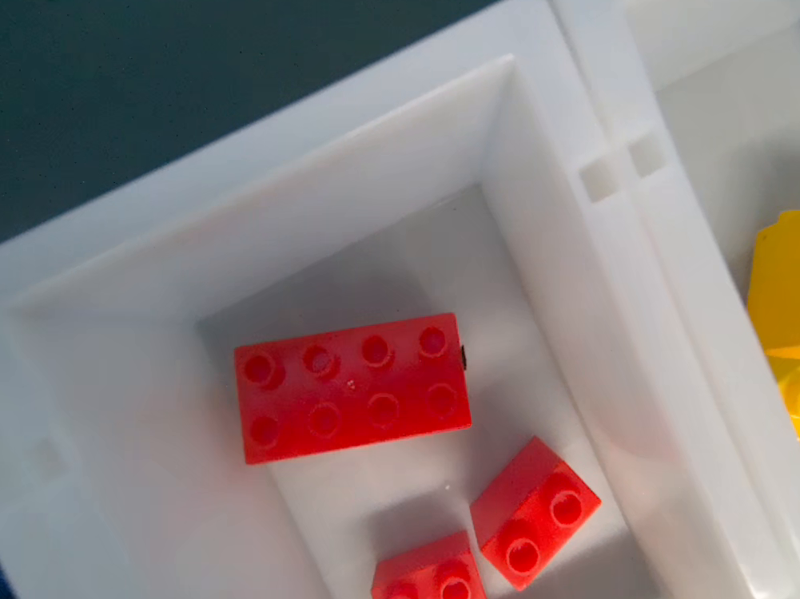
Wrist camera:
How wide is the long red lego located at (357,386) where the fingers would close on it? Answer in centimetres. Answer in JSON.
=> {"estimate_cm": 3.1}
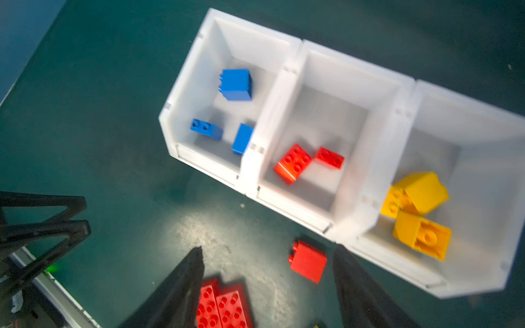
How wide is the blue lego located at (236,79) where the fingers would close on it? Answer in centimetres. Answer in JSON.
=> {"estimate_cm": 4.3}
